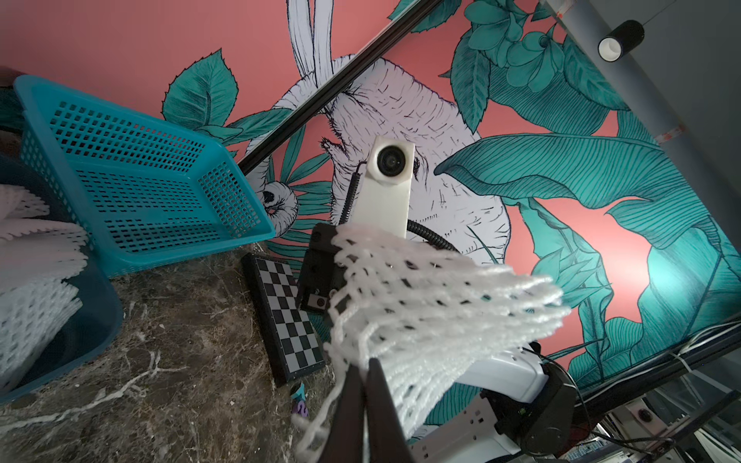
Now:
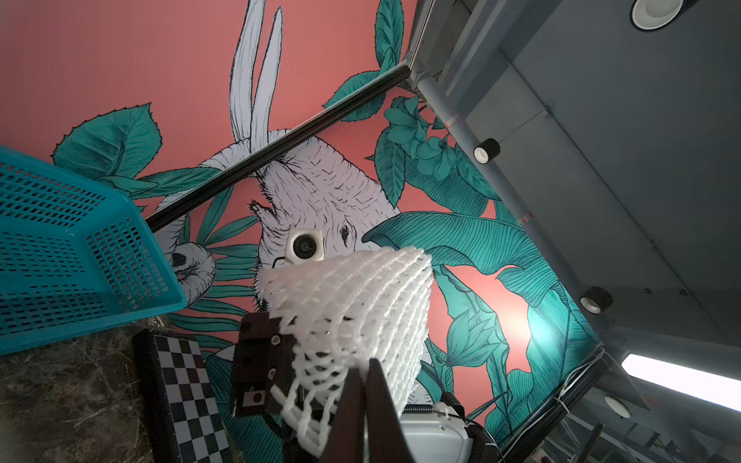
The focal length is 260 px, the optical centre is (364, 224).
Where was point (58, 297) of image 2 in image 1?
[187, 227]
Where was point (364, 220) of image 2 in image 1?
[436, 150]
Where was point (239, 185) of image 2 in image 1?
[310, 123]
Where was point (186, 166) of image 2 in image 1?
[262, 109]
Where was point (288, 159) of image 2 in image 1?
[354, 89]
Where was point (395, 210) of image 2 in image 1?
[474, 135]
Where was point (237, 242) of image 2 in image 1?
[313, 179]
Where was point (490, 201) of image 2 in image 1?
[611, 113]
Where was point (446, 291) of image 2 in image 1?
[534, 227]
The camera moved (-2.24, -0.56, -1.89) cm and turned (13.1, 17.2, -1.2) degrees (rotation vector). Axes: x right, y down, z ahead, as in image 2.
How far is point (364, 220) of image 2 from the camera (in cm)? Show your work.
Match in image 1: (436, 150)
Lens distortion: small
Corrected for the turn = (436, 150) rotated by (-13.1, -17.2, 1.2) degrees = (356, 214)
Shift in x = 356 - 364 = -8 px, too small to triangulate
Depth by eye ≈ 78.1 cm
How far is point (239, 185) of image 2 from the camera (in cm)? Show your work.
Match in image 1: (310, 123)
Lens distortion: small
Corrected for the turn = (310, 123) rotated by (-13.1, -17.2, 1.2) degrees = (228, 178)
Shift in x = 228 - 239 = -11 px
Pixels from centre = 228 - 364 = -136 px
Depth = (focal length × move right - pixels from centre × move ahead) / shift = (260 × (-2.24) - (-136) × (-1.89)) / (-11) = (-582.4 - 257.04) / (-11) = -839.44 / (-11) = 76.3 cm
